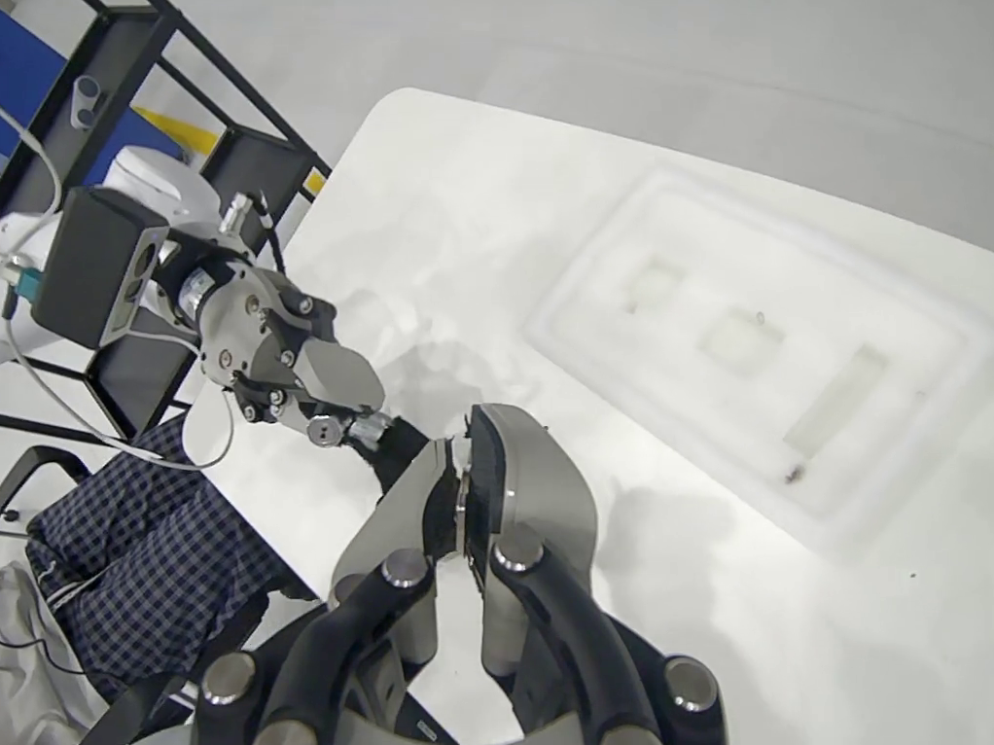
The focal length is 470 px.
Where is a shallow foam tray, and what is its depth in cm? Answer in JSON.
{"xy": [842, 488], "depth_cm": 33.4}
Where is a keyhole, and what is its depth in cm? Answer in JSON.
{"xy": [324, 430], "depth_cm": 27.1}
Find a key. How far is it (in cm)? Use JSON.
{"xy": [463, 488], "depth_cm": 12.1}
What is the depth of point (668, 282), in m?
0.416
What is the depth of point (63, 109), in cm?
82.2
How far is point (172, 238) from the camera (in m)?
0.282
